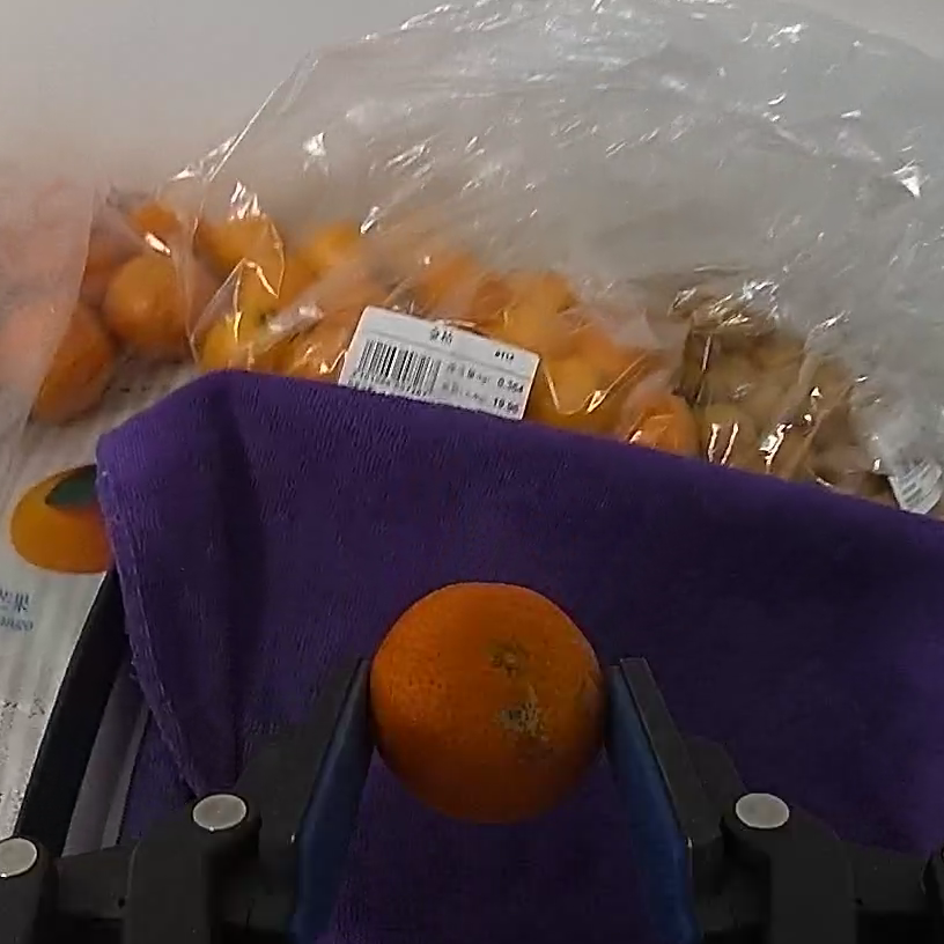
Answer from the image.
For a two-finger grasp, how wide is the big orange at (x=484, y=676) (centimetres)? 3.6
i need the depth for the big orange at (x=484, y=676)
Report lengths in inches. 4.0
